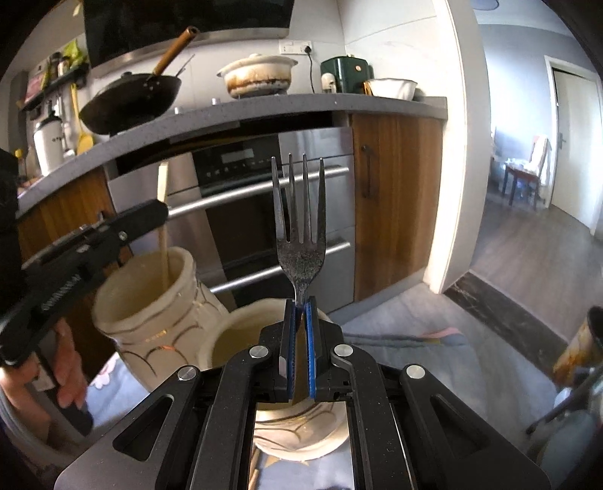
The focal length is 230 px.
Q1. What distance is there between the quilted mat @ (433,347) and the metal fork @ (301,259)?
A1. 18.8 centimetres.

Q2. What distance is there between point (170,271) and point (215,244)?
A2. 38.9 centimetres.

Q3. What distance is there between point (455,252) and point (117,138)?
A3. 118.8 centimetres.

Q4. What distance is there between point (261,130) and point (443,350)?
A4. 55.4 centimetres.

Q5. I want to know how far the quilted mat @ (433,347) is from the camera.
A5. 20.9 centimetres.

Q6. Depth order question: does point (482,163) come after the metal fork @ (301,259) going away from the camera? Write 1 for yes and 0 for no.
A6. 1

